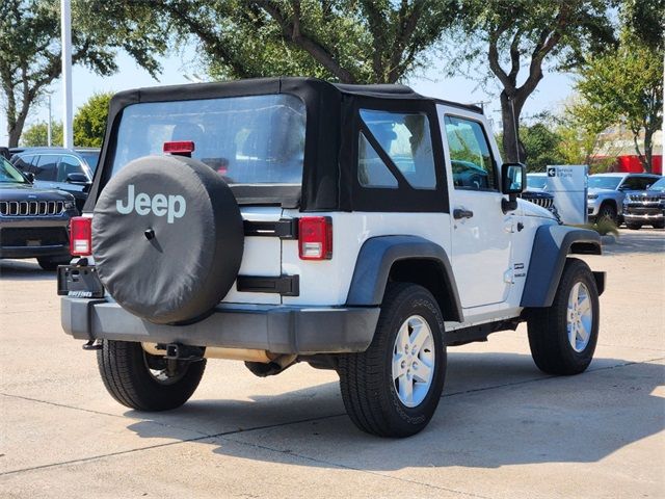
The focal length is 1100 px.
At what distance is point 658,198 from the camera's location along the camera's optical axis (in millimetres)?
32375

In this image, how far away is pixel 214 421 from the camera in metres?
6.74

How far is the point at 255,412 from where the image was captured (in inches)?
278

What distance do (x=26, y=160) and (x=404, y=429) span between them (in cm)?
1500

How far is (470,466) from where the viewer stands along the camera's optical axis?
5613 mm

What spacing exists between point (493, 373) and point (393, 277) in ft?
7.19

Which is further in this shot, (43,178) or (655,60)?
(655,60)

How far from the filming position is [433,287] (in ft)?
22.4

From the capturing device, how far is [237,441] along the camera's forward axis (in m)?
6.19

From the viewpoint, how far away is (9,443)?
6109 millimetres

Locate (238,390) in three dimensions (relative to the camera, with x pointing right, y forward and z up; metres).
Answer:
(-0.67, 7.77, -1.00)

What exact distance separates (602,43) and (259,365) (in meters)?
21.2

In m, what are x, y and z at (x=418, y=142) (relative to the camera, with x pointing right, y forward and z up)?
(0.52, 6.69, 0.65)

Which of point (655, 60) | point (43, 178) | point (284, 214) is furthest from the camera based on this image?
point (655, 60)

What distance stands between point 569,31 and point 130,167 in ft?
66.2

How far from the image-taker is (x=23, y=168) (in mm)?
19578

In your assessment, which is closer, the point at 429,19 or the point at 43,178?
the point at 43,178

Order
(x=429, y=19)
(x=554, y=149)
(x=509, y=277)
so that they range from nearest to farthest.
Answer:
(x=509, y=277)
(x=429, y=19)
(x=554, y=149)

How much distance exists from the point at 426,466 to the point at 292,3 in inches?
709

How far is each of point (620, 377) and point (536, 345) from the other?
693mm

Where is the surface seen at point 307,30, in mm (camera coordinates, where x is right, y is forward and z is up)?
(-551, 23781, 4737)

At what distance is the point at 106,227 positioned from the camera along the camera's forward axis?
5.97 metres
